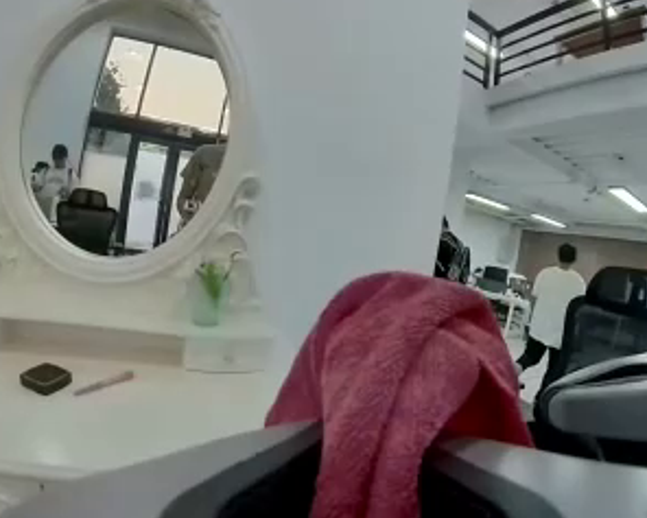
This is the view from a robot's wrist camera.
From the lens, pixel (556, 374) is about 1144 mm away.
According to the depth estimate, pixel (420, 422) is 82 mm from the camera.
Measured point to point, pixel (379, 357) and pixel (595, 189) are 5486 mm apart.
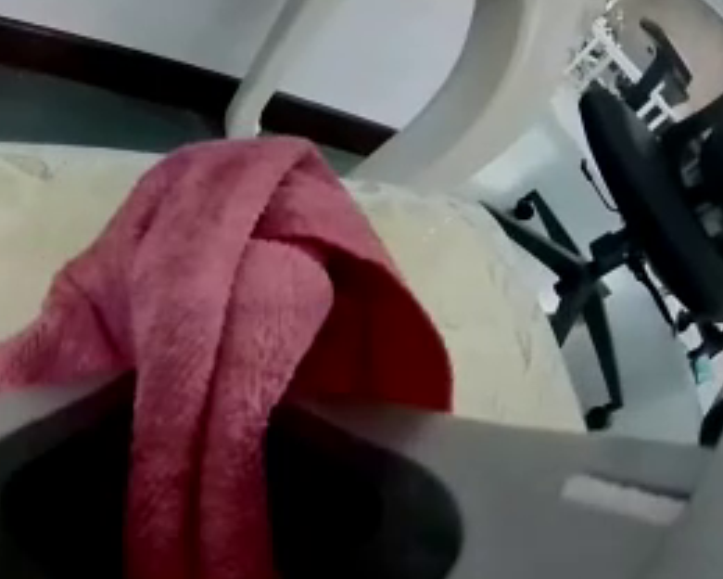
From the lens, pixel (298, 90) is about 784 mm away.
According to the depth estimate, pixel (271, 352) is 93 mm from the camera.
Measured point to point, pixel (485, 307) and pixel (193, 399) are 185 mm apart.
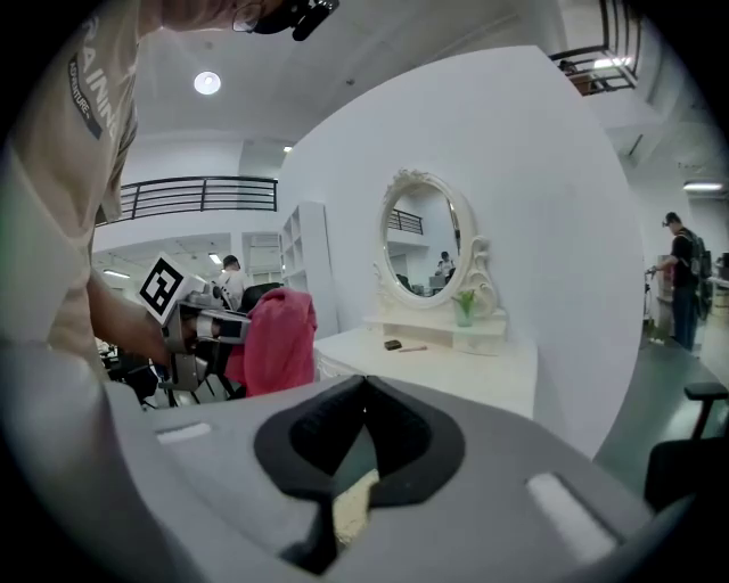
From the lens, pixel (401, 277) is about 986 mm away.
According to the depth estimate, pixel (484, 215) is 587 mm from the camera.
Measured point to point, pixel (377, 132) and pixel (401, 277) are 1014 mm apart.
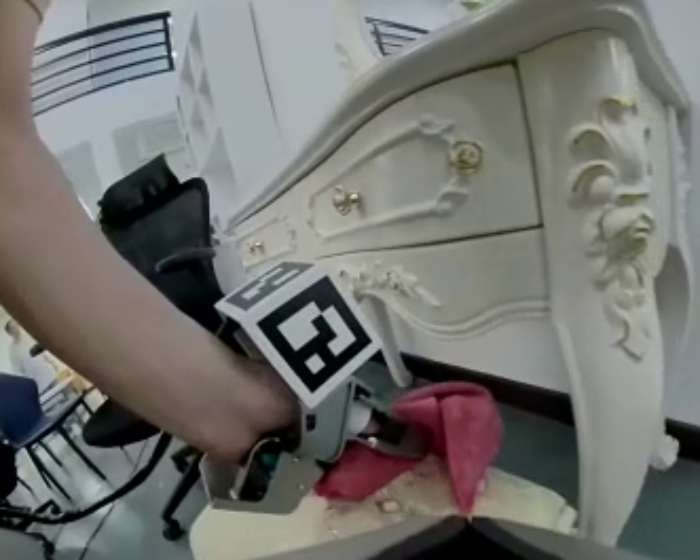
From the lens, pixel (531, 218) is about 215 mm away.
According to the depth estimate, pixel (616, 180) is 146 mm from the camera.
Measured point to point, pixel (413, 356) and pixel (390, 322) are 189 mm apart.
